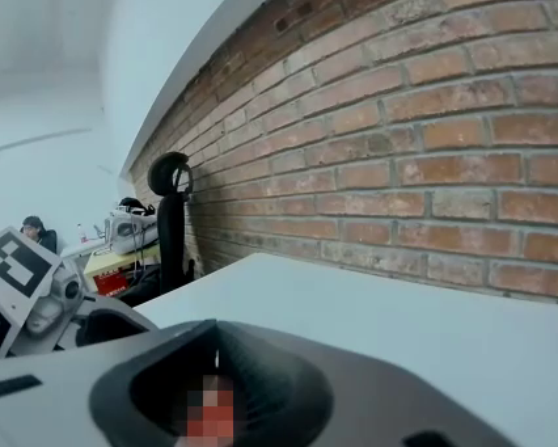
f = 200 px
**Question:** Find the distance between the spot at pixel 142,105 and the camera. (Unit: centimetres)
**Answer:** It's roughly 72.0 cm from the lens.

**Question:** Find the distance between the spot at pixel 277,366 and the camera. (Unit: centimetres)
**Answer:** It's roughly 7.4 cm from the lens.

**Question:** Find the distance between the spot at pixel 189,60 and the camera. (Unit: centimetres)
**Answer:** It's roughly 47.1 cm from the lens.

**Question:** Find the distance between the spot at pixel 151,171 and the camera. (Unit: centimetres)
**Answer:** It's roughly 53.6 cm from the lens.

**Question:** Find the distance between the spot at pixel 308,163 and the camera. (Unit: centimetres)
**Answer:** It's roughly 47.3 cm from the lens.

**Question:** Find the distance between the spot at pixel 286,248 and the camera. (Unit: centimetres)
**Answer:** It's roughly 59.5 cm from the lens.

